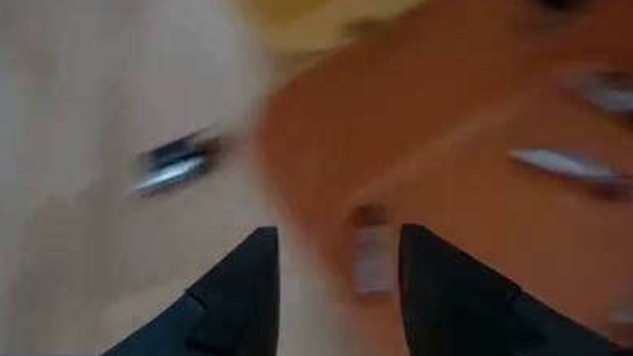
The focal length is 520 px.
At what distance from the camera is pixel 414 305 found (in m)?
0.092

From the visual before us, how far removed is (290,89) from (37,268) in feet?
0.548

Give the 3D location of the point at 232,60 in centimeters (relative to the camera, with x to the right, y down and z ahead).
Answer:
(-5.6, -7.8, 34.1)

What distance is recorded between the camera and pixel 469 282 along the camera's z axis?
0.079 metres

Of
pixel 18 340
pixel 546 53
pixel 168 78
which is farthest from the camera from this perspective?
pixel 168 78

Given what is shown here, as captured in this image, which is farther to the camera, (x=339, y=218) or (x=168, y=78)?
(x=168, y=78)

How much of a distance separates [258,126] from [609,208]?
151 mm

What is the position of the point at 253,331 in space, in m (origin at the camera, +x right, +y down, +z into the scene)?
(-0.009, 0.021, 0.072)

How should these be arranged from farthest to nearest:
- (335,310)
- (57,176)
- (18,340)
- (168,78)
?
(168,78)
(57,176)
(18,340)
(335,310)

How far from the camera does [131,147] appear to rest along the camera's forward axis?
0.311 metres

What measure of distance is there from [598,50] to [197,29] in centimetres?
25.4

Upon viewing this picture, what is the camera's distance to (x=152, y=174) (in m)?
0.286

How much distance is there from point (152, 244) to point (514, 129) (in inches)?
7.45

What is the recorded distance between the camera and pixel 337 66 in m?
0.241

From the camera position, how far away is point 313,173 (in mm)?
263

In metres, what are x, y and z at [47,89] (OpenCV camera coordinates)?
(-0.198, -0.065, 0.367)

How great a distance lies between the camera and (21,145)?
0.334 meters

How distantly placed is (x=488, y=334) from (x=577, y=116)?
0.222 metres

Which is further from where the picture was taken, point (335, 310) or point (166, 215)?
point (166, 215)

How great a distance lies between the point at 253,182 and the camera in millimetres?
276

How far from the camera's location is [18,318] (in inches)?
9.95

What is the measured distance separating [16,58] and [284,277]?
315 millimetres
